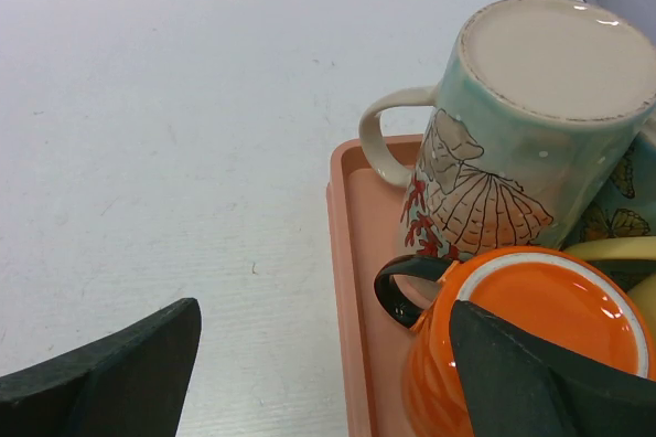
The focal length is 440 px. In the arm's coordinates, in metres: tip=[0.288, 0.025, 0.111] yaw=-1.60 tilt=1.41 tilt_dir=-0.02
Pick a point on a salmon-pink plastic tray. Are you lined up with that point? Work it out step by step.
Salmon-pink plastic tray: at (346, 323)
Spot straight below the gripper: (340, 393)
Offset right in the image ~ 0.004 m
Offset up in the image ~ 0.031 m
Image right, in the arm's axes = (cos(yaw), sin(yaw)) = (cos(-1.60), sin(-1.60)) = (-0.029, -1.000)
Image up, in the arm's axes = (-sin(yaw), cos(yaw)) = (1.000, -0.029)
Move = offset right * image right + offset up * image up = 0.004 * (-0.029, -1.000) + 0.031 * (1.000, -0.029) = (0.031, -0.005) m
Target = tip + move = (0.288, 0.025) + (0.031, -0.005) = (0.319, 0.020) m
Distance to move = sqrt(0.031**2 + (-0.005)**2) = 0.031 m
Lined up (within 0.02 m)? 0.031 >= 0.02, so no
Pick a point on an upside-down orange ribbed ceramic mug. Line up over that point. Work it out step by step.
Upside-down orange ribbed ceramic mug: at (546, 307)
Spot straight below the gripper: (340, 393)
Offset right in the image ~ 0.083 m
Offset up in the image ~ 0.008 m
Image right, in the arm's axes = (cos(yaw), sin(yaw)) = (cos(-1.60), sin(-1.60)) = (-0.029, -1.000)
Image up, in the arm's axes = (-sin(yaw), cos(yaw)) = (1.000, -0.029)
Move = offset right * image right + offset up * image up = 0.083 * (-0.029, -1.000) + 0.008 * (1.000, -0.029) = (0.006, -0.083) m
Target = tip + move = (0.288, 0.025) + (0.006, -0.083) = (0.294, -0.058) m
Distance to move = sqrt(0.006**2 + (-0.083)**2) = 0.083 m
Lined up already (within 0.02 m)? 0.083 >= 0.02, so no
